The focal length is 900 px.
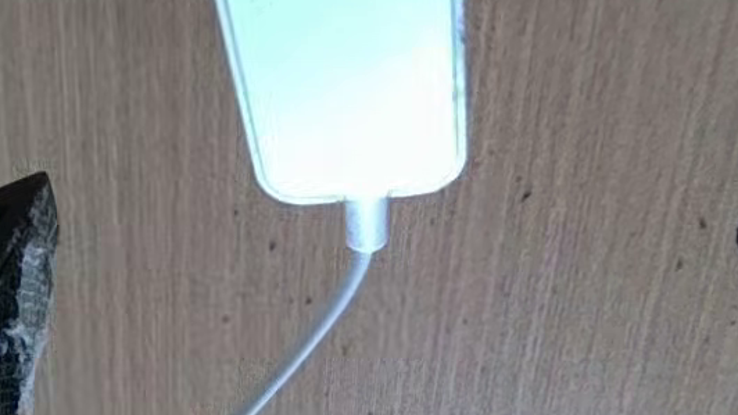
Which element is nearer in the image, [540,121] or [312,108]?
[312,108]

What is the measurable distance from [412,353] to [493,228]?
0.102 feet

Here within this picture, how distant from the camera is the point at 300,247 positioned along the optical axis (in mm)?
172

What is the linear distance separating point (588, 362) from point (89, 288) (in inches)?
3.98

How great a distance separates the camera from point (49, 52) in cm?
15.7

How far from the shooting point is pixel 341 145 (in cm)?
11.6

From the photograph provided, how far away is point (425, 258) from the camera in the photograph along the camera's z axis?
173mm

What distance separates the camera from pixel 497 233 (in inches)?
6.74

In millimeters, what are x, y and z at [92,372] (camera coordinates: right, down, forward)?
(-58, 34, 182)

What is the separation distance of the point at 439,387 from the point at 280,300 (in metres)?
0.04

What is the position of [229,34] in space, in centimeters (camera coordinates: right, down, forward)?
(-1.7, -2.0, 10.6)

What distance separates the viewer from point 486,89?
161 millimetres

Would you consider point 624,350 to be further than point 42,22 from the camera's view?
Yes

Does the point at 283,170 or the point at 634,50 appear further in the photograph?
the point at 634,50

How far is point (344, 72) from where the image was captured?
0.357 feet

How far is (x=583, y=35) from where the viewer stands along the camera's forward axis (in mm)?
157

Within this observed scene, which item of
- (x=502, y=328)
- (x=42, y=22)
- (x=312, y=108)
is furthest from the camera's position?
(x=502, y=328)

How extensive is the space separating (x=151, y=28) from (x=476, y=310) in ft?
0.27

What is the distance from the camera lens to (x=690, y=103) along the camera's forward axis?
16.2 centimetres

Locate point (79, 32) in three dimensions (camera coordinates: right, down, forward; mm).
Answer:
(-51, -30, 155)

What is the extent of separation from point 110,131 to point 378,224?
0.194ft

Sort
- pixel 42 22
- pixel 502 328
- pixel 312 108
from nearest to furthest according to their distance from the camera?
pixel 312 108 < pixel 42 22 < pixel 502 328

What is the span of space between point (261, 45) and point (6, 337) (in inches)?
1.72
